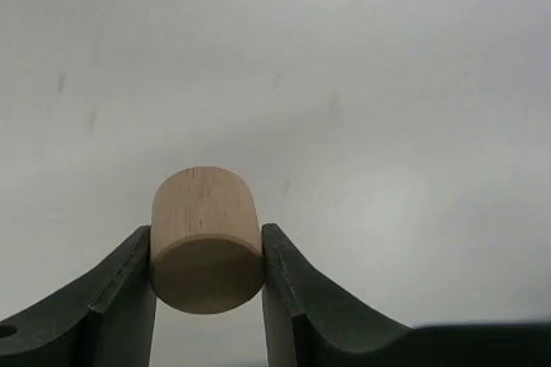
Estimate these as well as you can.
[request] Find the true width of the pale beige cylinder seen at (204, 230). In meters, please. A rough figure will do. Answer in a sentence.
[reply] The span of the pale beige cylinder seen at (204, 230) from edge to edge is 0.03 meters.
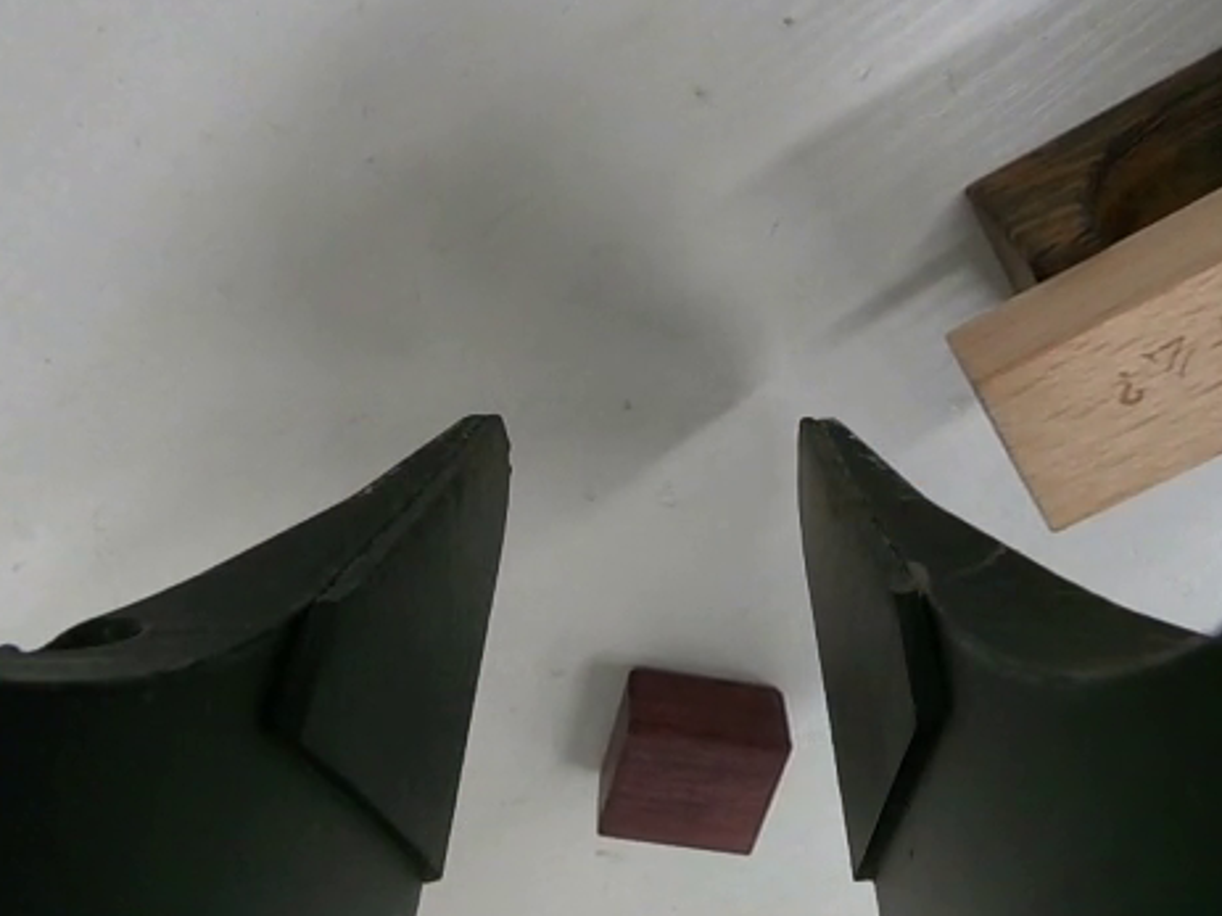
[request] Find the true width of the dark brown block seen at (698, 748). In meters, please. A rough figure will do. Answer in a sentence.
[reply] The span of the dark brown block seen at (698, 748) from edge to edge is 0.03 meters.
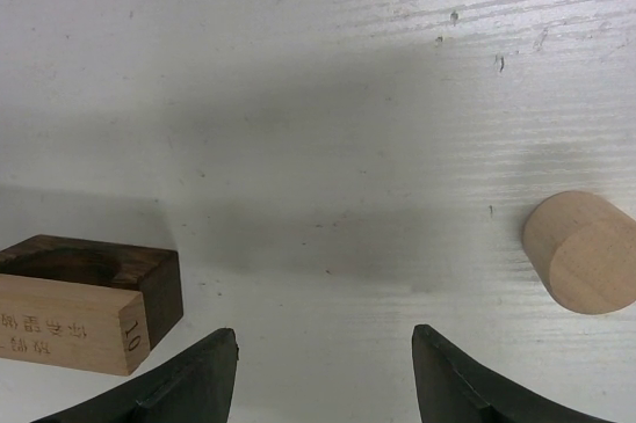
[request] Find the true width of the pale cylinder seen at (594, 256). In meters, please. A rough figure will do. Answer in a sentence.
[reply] The span of the pale cylinder seen at (594, 256) from edge to edge is 0.04 meters.
